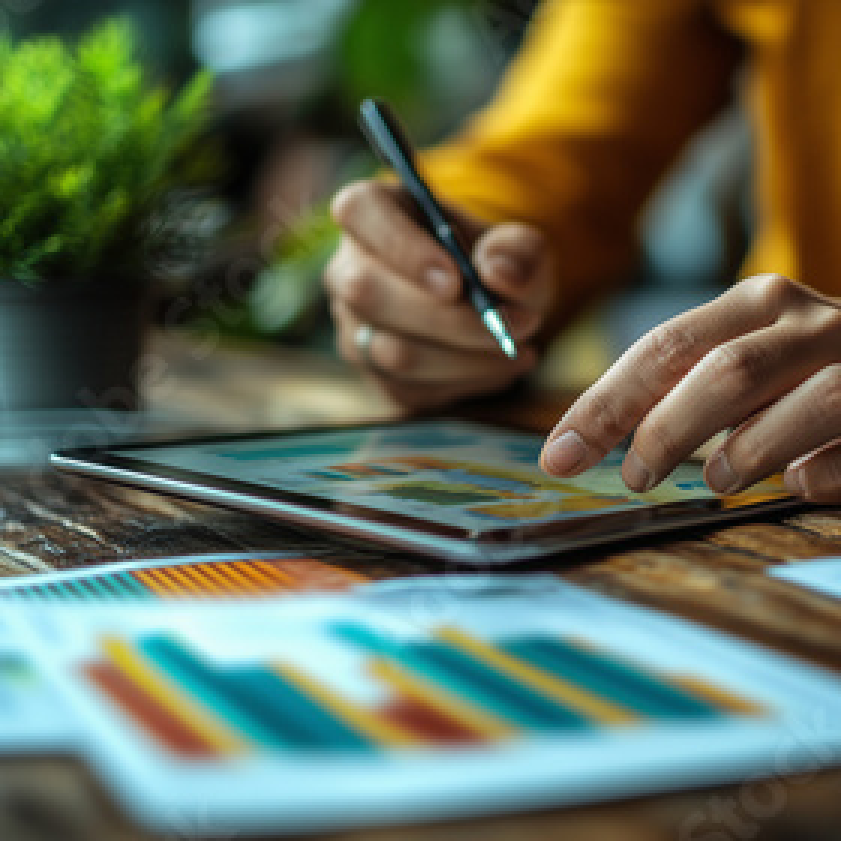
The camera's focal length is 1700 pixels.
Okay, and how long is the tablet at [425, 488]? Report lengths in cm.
28.2 centimetres
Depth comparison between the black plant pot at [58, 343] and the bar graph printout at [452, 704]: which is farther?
the black plant pot
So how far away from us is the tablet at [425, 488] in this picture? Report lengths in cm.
65.7 centimetres
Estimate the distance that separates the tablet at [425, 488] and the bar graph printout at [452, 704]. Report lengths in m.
0.203 metres
